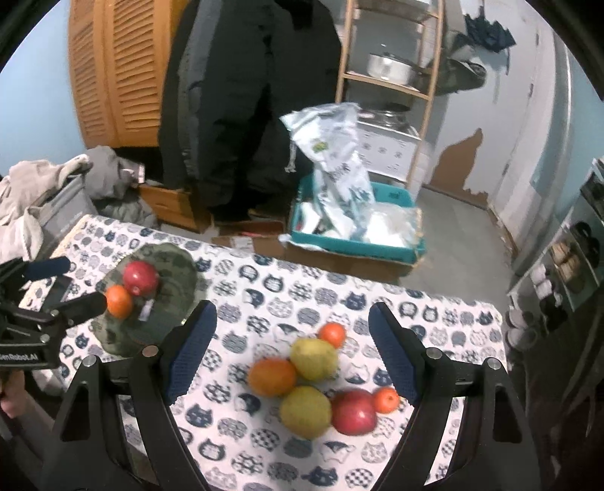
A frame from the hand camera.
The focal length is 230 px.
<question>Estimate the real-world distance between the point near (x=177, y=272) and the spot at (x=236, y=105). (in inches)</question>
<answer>16.2</answer>
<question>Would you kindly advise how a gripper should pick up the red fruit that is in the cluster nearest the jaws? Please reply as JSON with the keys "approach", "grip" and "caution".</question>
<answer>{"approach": "Come down from above with the jaws open, lining them up so they fit between the neighbouring fruits", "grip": "Close gently around the sides of the fruit", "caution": "Avoid squeezing hard enough to bruise it or pushing the fruits next to it so they roll"}</answer>
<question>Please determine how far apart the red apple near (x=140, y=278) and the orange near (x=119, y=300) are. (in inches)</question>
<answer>2.5</answer>
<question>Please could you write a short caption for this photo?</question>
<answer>A gripper hovers over colourful fruit on a cat-print tablecloth.</answer>
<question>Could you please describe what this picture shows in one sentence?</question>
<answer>A gripper's dark jaws reach over a table with a cat-patterned cloth, where several round fruits are grouped together and more lie on a dark green item, with coats, a shelf and shoes in the background.</answer>
